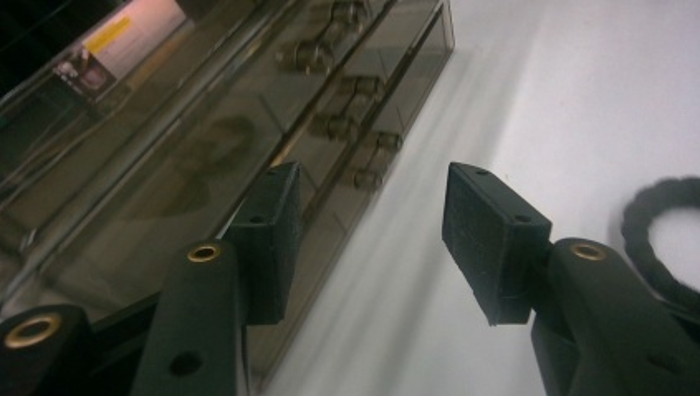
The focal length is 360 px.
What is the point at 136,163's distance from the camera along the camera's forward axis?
0.088m

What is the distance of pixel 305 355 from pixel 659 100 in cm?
20.2

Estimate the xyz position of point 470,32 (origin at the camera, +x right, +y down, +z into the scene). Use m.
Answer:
(0.085, -0.116, 0.252)

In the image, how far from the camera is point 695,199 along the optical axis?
135 mm

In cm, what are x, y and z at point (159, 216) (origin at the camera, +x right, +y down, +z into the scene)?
(-5.0, 0.5, 9.4)

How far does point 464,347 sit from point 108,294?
117mm

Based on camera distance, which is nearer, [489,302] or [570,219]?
[489,302]

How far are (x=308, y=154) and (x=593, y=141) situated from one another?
0.134 metres

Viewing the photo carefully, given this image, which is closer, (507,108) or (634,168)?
(634,168)

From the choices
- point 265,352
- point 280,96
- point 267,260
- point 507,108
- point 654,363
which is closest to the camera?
point 654,363

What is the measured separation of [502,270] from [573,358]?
0.80 inches

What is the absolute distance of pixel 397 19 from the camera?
0.571 feet

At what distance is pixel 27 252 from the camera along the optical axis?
0.256ft

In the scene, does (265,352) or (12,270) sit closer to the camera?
(12,270)

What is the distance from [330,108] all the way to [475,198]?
78 millimetres

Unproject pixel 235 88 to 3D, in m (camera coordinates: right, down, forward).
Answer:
(-0.033, -0.032, 0.105)

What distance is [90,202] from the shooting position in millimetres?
82

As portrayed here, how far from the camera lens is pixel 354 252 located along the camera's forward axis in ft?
0.572

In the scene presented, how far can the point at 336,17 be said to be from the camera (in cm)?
13.1

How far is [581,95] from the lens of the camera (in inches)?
7.36

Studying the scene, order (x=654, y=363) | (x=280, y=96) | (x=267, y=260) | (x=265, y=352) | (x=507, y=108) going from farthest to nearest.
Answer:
(x=507, y=108), (x=265, y=352), (x=280, y=96), (x=267, y=260), (x=654, y=363)

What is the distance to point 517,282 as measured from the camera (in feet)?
0.257

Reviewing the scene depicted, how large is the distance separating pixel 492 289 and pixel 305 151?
3.35 inches
